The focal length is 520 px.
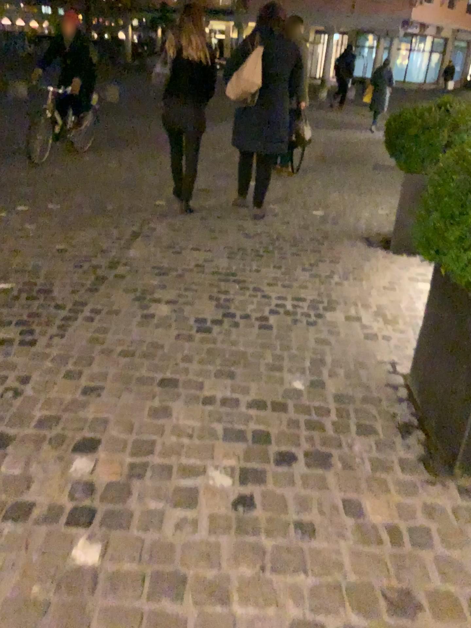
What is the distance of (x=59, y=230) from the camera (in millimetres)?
4164

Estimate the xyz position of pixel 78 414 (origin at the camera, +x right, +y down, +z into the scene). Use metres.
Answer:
(-0.60, 0.41, 2.03)

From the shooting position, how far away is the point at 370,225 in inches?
188

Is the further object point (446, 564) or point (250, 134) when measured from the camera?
point (250, 134)

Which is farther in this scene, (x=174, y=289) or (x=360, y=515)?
(x=174, y=289)

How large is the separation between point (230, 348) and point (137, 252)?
153 cm

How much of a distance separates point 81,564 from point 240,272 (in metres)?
2.38

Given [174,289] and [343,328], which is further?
[174,289]

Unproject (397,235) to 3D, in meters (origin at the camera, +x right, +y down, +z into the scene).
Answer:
(1.27, -0.56, 4.09)

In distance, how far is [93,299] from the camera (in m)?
3.02

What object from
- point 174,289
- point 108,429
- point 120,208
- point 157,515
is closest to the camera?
point 157,515

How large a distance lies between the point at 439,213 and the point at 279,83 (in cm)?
302

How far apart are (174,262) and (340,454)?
6.96ft

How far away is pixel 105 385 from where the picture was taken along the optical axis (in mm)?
2217

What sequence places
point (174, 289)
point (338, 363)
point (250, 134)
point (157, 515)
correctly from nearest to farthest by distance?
point (157, 515) < point (338, 363) < point (174, 289) < point (250, 134)

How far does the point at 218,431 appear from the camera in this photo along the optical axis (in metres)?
1.97

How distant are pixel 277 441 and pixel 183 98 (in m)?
3.52

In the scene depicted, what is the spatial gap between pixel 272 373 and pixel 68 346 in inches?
38.6

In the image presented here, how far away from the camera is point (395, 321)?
296cm

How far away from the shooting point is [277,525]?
1573 millimetres

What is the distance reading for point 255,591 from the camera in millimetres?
1359

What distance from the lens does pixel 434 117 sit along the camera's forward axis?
12.1ft

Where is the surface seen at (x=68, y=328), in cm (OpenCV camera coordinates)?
(-85, 11, 268)
